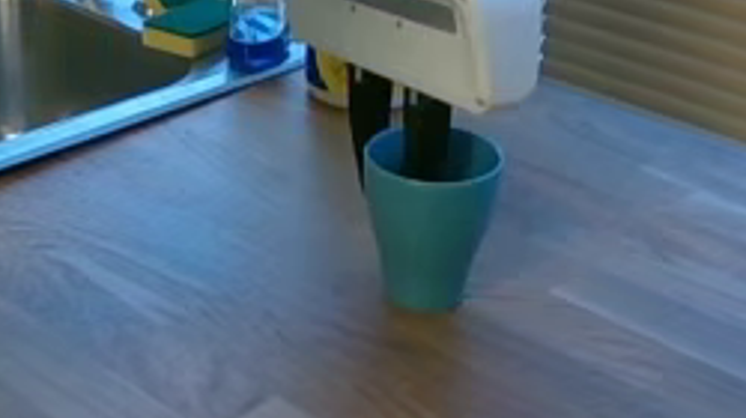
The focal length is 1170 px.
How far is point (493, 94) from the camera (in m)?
0.603
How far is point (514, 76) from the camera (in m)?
0.605
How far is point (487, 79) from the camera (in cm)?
59.9
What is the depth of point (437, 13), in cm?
62.7
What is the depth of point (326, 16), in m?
0.716
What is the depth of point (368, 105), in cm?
71.4
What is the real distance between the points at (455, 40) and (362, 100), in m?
0.111
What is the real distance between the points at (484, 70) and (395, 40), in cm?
8.0
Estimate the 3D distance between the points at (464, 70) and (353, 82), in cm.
11.9
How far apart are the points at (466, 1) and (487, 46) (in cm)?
2.5
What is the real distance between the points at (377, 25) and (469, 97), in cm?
8.7
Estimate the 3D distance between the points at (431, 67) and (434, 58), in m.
0.006
